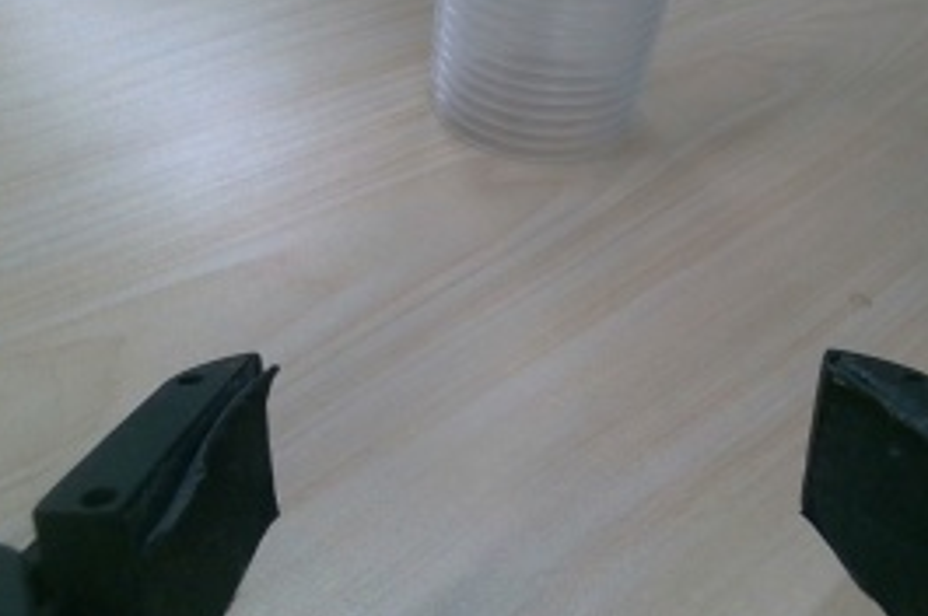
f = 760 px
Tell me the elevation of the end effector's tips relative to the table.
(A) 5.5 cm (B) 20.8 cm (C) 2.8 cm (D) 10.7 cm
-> A
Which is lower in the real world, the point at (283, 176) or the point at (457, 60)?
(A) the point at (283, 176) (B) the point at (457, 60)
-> A
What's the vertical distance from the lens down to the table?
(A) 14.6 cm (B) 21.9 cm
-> A
